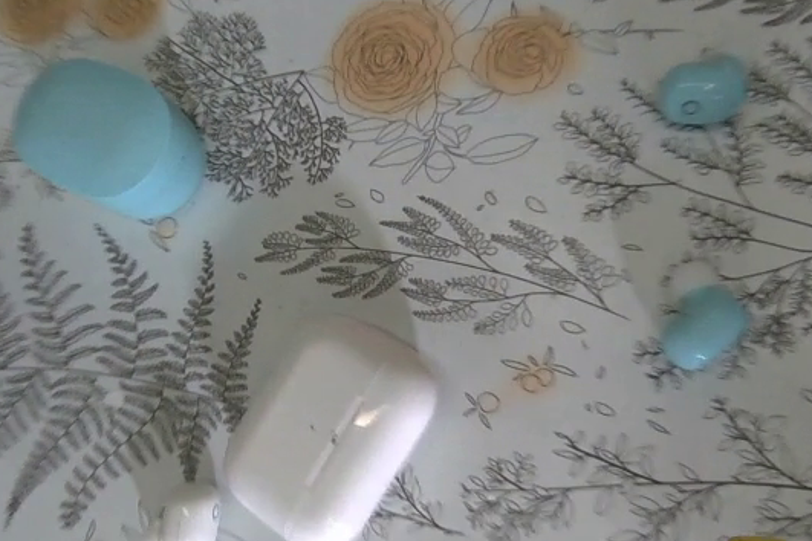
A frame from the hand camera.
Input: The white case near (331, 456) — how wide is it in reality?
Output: about 0.043 m
